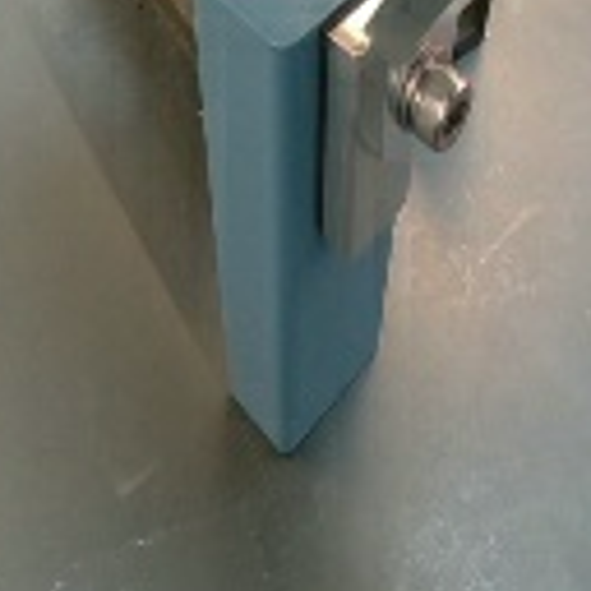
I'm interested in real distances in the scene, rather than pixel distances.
Input: Please compute the straight-line distance between the point at 270,454 and the point at 108,353. No need to be exact.
Output: 52 mm
Input: Please compute the straight-line distance between the point at 30,117 and the point at 242,159. No need to be exact.
Output: 129 mm
Input: Please compute the straight-line distance between the point at 20,6 and the point at 487,154. No need to be exact.
Output: 174 mm
Input: Find the distance between the point at 108,353 and the camera. No need to be exact.
Output: 203 mm
Input: I want the one farther from the camera, the point at 487,154 or the point at 270,454.
Output: the point at 487,154
Input: Work out how far the point at 30,117 is from the camera's viewpoint. No need to be exact.
Output: 242 mm
Input: Quick one: depth of the point at 173,113? No need to be exact.
Output: 243 mm
Input: At what distance from the camera does the point at 242,159 appear? No need to be exact.
Output: 143 mm
